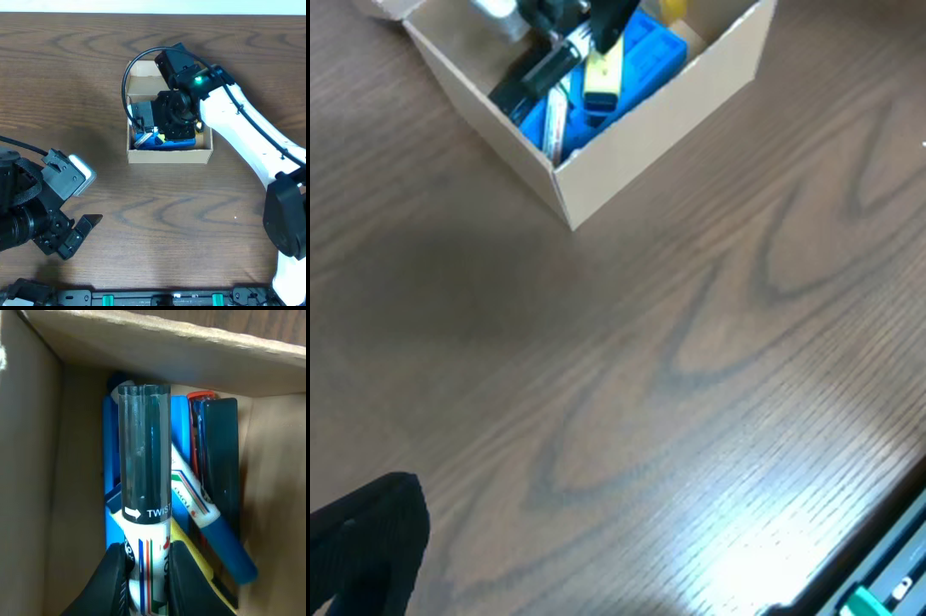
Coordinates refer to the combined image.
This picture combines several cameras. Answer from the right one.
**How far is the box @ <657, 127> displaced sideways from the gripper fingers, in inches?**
0.5 in to the left

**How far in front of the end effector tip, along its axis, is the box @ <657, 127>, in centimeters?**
31.3 cm

